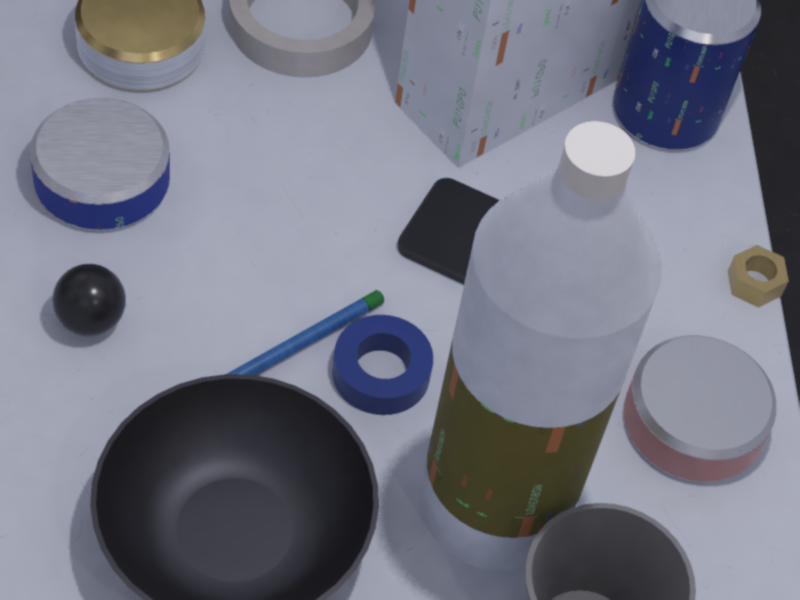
(1) Check whether the distance from the camera to the can at (x=140, y=40) exceeds 200 centimetres. Write 1 for yes and 0 for no.
Solution: 0
(2) How far off is the bowl at (x=234, y=493) from the spot at pixel (x=528, y=123), in centimetres?
Solution: Roughly 34 centimetres.
(3) Camera-to-spot at pixel (x=528, y=123) range, in centimetres?
Solution: 113 centimetres from the camera.
